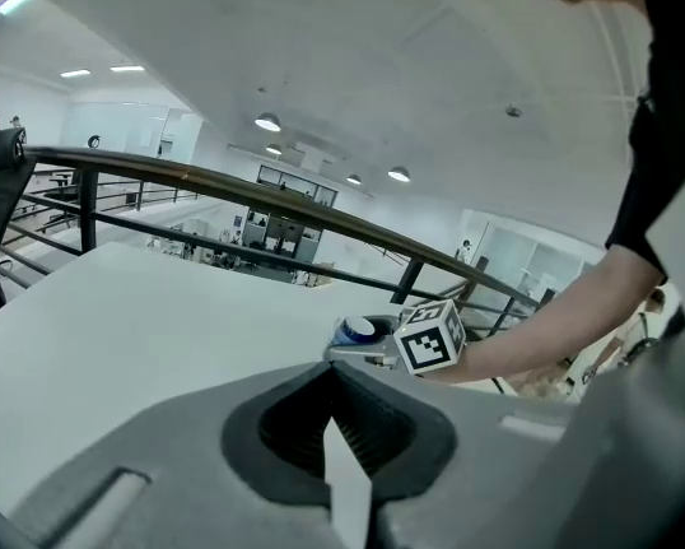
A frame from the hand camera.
What's the distance between the surface at (x=176, y=263) and the surface at (x=233, y=307) in millimeters? A rough figure will do. Just the number.
245
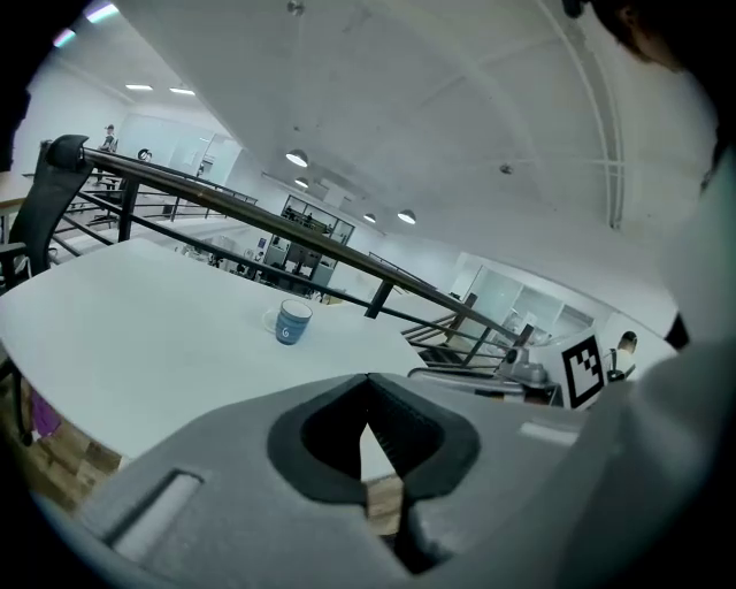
What's the distance between the surface at (x=301, y=366) and the surface at (x=266, y=352) in millimeters? A rough figure will do. Just the number.
87
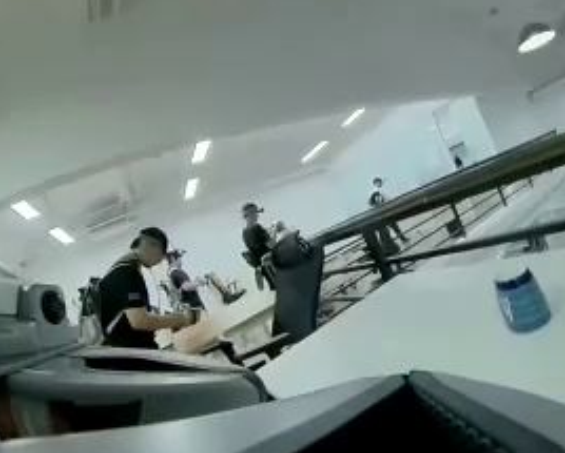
What's the distance between the surface at (x=528, y=308) and the surface at (x=412, y=197) in millimeters? A rough figure will do. Just the number.
772
